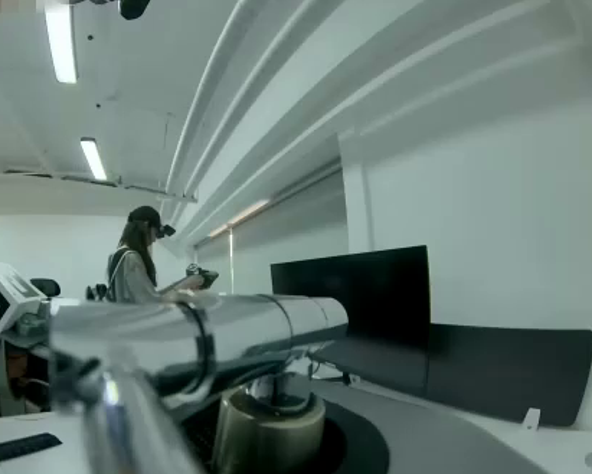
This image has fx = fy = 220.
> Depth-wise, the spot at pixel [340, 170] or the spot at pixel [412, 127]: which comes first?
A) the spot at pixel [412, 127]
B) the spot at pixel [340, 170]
A)
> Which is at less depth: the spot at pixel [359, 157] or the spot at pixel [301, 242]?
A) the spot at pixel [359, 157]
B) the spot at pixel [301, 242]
A)
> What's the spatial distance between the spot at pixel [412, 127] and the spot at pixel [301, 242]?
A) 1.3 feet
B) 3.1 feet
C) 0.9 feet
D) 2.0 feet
B)
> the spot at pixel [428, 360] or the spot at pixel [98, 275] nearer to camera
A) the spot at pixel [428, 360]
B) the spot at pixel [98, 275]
A)
